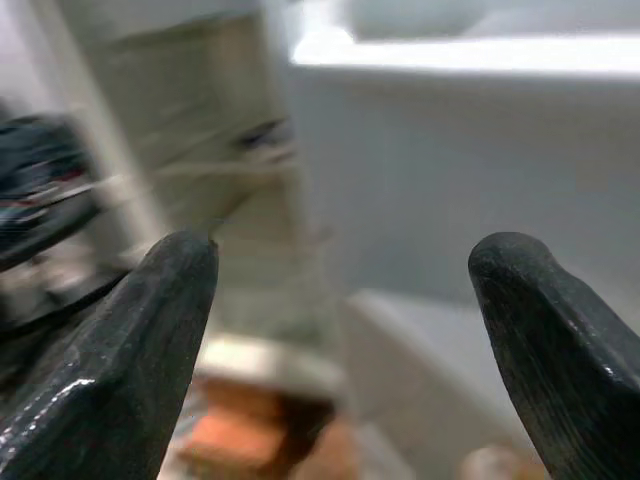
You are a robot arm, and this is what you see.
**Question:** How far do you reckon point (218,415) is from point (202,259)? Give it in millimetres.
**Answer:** 952

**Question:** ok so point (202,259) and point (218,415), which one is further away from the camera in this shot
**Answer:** point (218,415)

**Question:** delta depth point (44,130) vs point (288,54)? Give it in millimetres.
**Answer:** 425

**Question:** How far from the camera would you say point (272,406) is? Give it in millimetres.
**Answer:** 871

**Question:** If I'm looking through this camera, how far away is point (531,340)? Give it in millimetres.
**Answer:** 75

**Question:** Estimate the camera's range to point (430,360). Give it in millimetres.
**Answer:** 290

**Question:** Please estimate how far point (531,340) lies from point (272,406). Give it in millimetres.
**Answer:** 881

